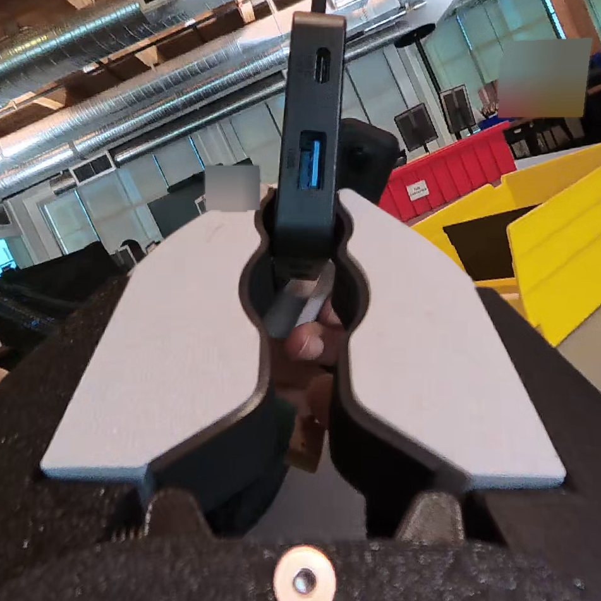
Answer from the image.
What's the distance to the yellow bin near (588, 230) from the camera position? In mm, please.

That's 407 millimetres.

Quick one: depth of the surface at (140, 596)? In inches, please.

It's about 2.1 inches away.

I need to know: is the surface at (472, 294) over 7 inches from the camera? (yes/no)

no

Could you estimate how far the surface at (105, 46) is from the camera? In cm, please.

Roughly 359.6 centimetres from the viewpoint.

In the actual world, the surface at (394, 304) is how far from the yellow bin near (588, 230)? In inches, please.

~15.3 inches

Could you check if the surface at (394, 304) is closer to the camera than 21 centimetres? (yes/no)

yes

